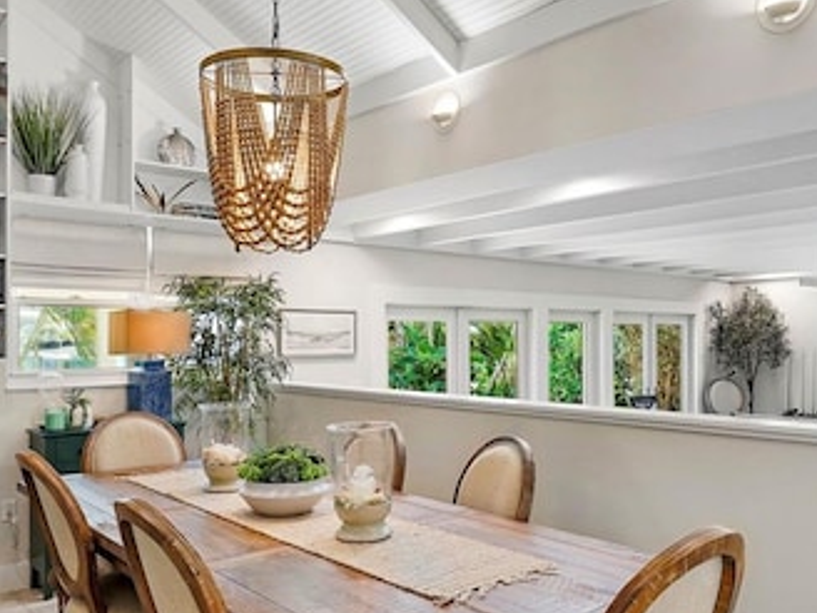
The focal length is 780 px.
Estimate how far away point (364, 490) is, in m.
2.40
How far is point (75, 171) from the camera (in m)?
4.19
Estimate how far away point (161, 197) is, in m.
4.59
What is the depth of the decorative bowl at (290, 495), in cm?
263.3
